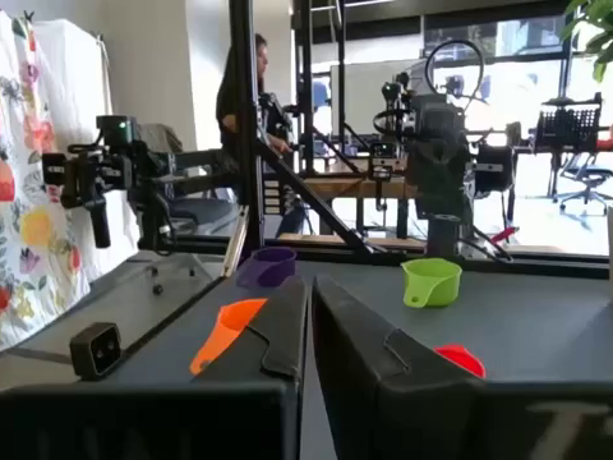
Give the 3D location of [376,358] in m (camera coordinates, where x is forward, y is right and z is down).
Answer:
(0.065, 0.011, 0.020)

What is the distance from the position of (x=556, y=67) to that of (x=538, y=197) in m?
1.13

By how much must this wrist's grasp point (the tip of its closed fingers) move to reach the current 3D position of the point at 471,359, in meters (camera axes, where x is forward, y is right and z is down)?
(0.301, 0.156, 0.107)

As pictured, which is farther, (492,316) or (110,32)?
(110,32)

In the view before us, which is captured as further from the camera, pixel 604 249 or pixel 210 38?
pixel 210 38

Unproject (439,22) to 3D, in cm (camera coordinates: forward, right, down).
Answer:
(394.0, 123.9, -193.9)

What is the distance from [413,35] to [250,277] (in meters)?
3.93

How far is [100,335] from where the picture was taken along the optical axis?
17.68 inches

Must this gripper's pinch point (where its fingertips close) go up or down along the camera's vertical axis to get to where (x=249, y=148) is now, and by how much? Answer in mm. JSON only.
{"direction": "up", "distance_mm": 184}

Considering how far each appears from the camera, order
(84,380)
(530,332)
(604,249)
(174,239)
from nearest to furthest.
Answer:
(84,380) → (530,332) → (604,249) → (174,239)

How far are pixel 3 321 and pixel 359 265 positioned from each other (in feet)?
8.31

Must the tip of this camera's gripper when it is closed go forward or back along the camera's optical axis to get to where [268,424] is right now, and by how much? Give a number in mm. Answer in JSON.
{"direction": "back", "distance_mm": 75}

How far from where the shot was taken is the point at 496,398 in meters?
0.04

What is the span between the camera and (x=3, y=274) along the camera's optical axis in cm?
234.1

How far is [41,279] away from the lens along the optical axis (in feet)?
8.63

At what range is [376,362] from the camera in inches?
2.50

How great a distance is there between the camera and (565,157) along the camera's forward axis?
12.263 ft

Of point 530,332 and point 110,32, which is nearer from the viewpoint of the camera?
point 530,332

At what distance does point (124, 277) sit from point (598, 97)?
4253 mm

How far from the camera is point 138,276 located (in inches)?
135.76

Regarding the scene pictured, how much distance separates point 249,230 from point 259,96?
0.926 feet

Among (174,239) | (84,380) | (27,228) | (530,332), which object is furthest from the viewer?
(27,228)

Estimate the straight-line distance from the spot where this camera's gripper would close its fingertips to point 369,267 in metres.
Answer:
0.69

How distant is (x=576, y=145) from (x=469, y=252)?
3633mm

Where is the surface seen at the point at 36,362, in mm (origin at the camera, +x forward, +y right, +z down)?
(2425, -1661, 813)

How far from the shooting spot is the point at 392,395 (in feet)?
0.18

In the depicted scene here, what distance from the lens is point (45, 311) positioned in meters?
2.69
